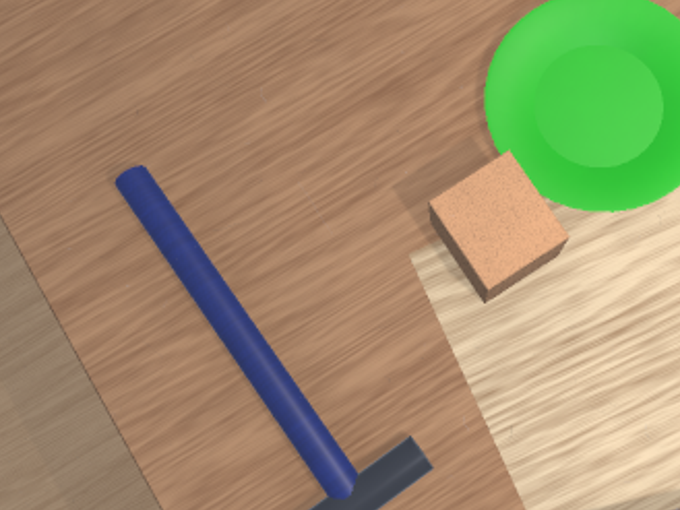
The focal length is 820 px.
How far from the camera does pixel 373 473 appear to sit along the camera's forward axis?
20.97 inches

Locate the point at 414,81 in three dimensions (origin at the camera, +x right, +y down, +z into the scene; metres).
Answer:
(0.057, -0.127, 0.608)

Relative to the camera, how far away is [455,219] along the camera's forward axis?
0.52 m

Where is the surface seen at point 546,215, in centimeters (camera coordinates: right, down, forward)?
(13.2, -2.5, 51.1)

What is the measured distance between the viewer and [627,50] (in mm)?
585

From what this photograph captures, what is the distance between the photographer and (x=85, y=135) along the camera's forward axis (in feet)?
2.08

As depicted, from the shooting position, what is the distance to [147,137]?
24.72 inches

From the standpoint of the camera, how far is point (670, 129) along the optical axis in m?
0.57

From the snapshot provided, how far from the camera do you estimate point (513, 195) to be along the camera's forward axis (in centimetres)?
51.7

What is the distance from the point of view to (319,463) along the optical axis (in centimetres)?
53.8
